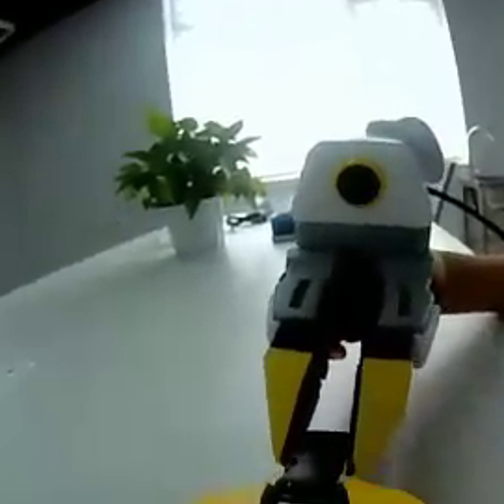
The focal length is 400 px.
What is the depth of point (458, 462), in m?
0.20
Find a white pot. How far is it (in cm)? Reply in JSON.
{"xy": [198, 235], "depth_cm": 92.2}
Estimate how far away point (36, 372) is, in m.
0.40
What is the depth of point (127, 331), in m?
0.49
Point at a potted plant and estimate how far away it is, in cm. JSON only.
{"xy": [194, 164], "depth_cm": 87.1}
